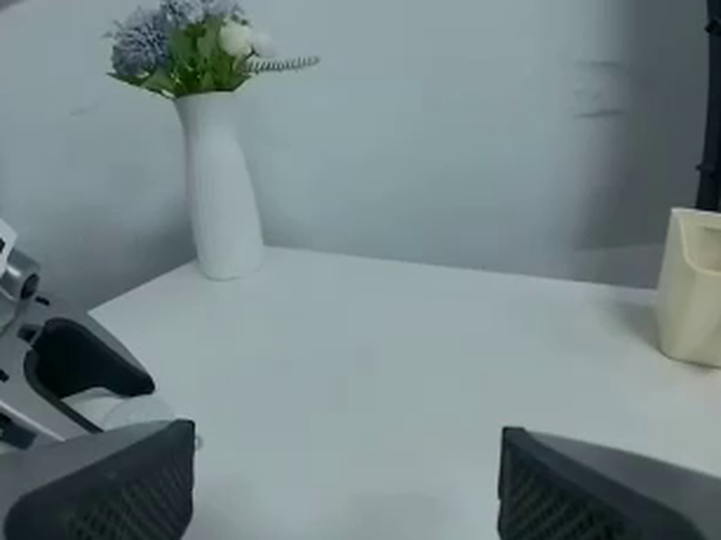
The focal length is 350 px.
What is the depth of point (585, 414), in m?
0.204
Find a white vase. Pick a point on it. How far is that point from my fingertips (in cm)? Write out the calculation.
Where the fingertips would meet: at (332, 424), depth ≈ 10.7 cm
White vase: at (219, 189), depth ≈ 42.8 cm
Ahead = object depth - fingertip depth = 42.8 - 10.7 = 32.1 cm
Right of the fingertips ≈ -16.4 cm
Down from the fingertips ≈ -14.0 cm
Distance = √(ahead² + right² + down²) = √(32.1² + (-16.4)² + (-14.0)²) = 38.7 cm
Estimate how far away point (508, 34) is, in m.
0.581
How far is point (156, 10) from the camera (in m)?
0.273
